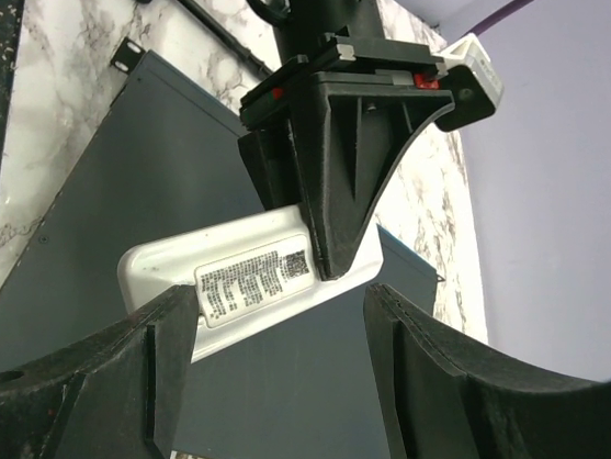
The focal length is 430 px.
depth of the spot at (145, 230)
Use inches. 13.0 inches.
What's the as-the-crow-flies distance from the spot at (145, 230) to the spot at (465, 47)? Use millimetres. 254 millimetres.
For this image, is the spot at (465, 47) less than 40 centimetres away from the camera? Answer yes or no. Yes.
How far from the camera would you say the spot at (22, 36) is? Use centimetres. 34.3 centimetres.
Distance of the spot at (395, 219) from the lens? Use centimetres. 62.7 centimetres.
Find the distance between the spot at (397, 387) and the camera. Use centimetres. 10.0 centimetres.
